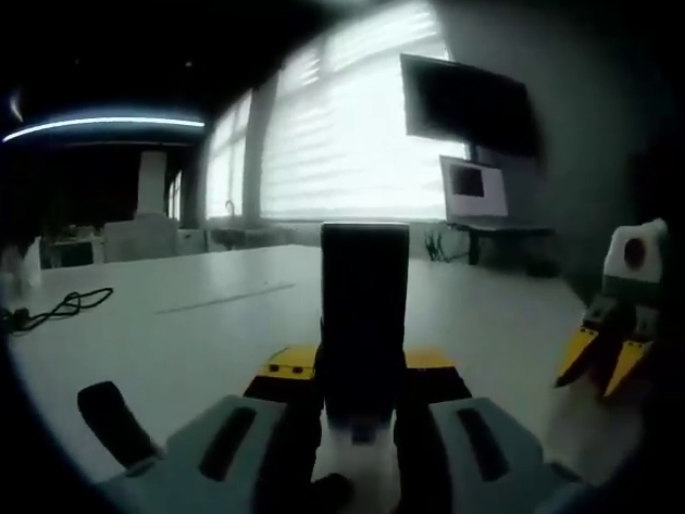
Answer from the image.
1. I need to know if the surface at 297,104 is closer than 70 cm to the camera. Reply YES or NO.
NO
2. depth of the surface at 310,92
160.1 cm
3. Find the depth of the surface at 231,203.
268.2 cm
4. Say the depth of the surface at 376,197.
132.0 cm
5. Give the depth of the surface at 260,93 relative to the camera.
216.8 cm
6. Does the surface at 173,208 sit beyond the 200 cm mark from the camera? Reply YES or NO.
YES
